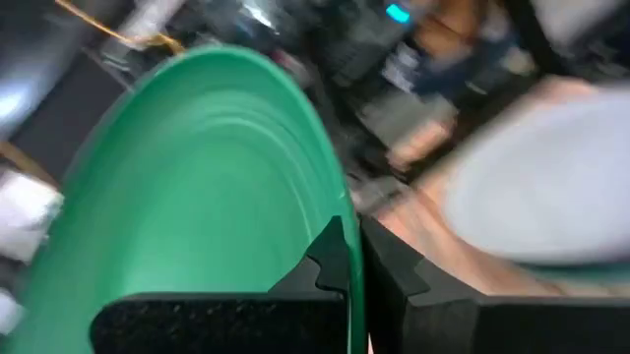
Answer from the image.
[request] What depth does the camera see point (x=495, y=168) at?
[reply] roughly 46.1cm
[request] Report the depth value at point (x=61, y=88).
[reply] roughly 265.1cm
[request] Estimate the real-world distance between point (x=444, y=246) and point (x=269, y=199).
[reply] roughly 44.1cm
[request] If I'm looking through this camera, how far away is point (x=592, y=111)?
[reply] roughly 41.1cm
